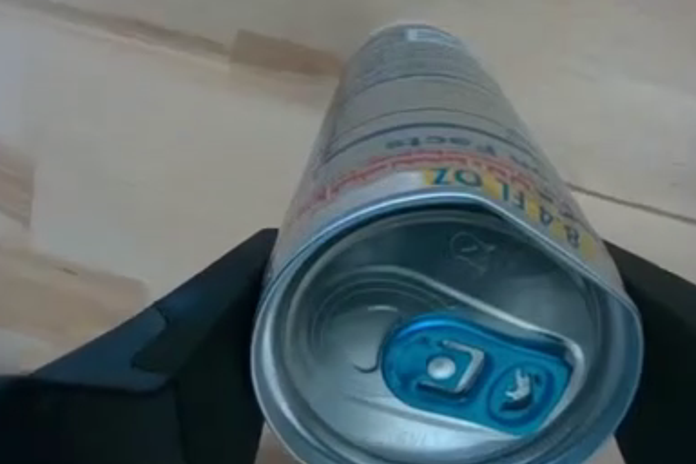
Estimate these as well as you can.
Is the silver can seen at (446, 347) within a radius of 2 cm around the gripper fingertips?
no
